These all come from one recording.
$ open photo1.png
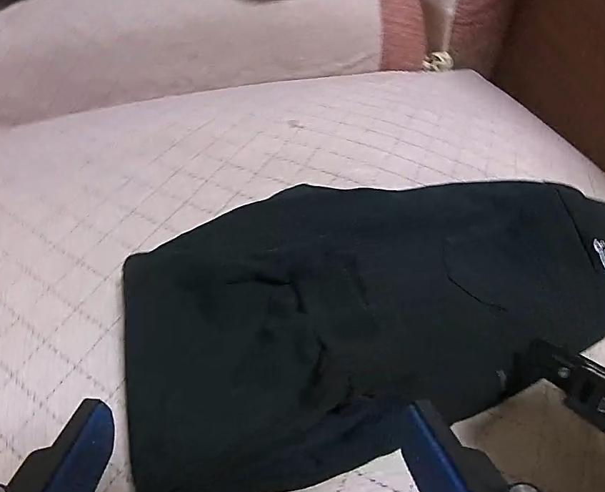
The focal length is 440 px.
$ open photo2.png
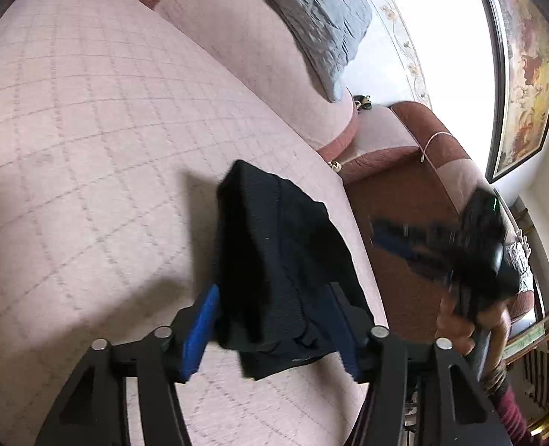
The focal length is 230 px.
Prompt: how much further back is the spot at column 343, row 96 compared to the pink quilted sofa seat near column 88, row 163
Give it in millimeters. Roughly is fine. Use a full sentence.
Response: Compared with the pink quilted sofa seat near column 88, row 163, the spot at column 343, row 96 is farther from the lens by 497 millimetres.

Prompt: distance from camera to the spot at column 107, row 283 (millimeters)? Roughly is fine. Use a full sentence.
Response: From where the picture was taken, the spot at column 107, row 283 is about 95 millimetres away.

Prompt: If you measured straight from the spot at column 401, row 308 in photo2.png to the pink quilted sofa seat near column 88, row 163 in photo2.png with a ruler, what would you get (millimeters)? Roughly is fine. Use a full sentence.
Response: The distance separating the spot at column 401, row 308 in photo2.png and the pink quilted sofa seat near column 88, row 163 in photo2.png is roughly 768 millimetres.

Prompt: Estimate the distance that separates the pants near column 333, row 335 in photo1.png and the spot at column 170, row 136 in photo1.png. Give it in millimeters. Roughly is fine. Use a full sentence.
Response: The direct distance between the pants near column 333, row 335 in photo1.png and the spot at column 170, row 136 in photo1.png works out to 313 millimetres.

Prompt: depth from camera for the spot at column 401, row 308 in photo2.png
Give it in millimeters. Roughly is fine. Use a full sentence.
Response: Seen from the camera, the spot at column 401, row 308 in photo2.png lies at a depth of 595 millimetres.

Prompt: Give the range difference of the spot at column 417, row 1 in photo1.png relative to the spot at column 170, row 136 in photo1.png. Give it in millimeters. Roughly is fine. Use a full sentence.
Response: The front-to-back separation from the spot at column 170, row 136 in photo1.png back to the spot at column 417, row 1 in photo1.png is 198 millimetres.

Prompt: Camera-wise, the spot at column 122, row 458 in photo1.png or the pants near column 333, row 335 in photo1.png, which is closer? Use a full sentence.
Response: Looking at the spot at column 122, row 458 in photo1.png and the pants near column 333, row 335 in photo1.png, what sits nearer the lens is the spot at column 122, row 458 in photo1.png.

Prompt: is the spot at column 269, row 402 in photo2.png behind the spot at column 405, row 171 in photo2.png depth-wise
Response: No.

